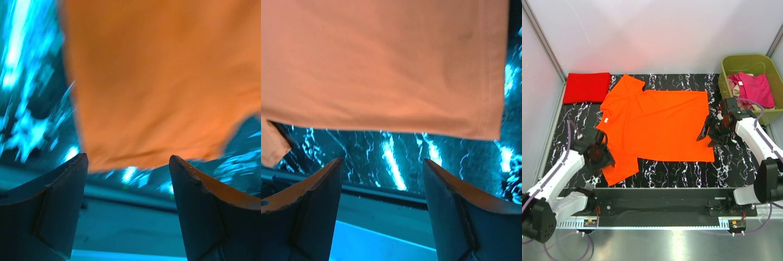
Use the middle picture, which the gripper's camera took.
Operator: Before grasping the hem at <492, 99>, does the gripper need to go left?
1. Yes 2. No
Robot: 2
Operator: how far is the hem at <492, 99> in front of gripper along the direction its pointing
1. 6.6 centimetres 2. 13.8 centimetres 3. 28.7 centimetres 4. 59.8 centimetres
Robot: 1
